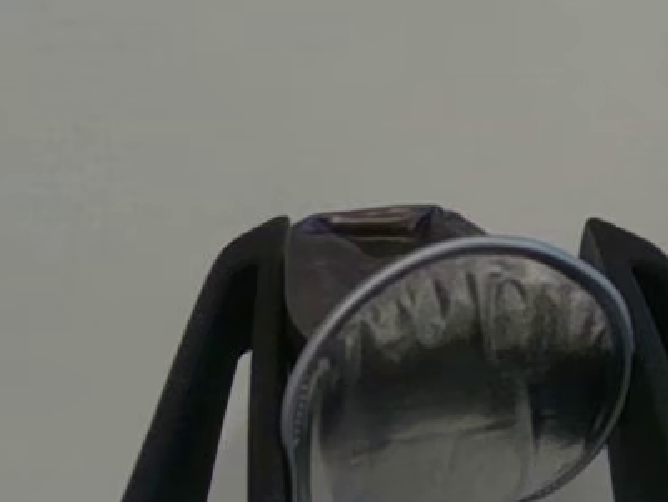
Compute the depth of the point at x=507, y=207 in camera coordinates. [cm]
The depth is 15.9 centimeters.
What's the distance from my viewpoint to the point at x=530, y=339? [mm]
The depth is 96 millimeters.
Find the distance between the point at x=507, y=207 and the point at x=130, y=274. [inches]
The distance is about 2.2 inches.
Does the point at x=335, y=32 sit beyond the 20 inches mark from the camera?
no
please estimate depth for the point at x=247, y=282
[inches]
Somewhere near 4.4 inches.
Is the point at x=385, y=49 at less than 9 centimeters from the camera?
no
